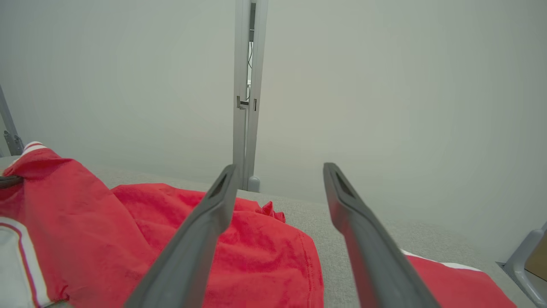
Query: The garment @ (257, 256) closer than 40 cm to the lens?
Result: yes
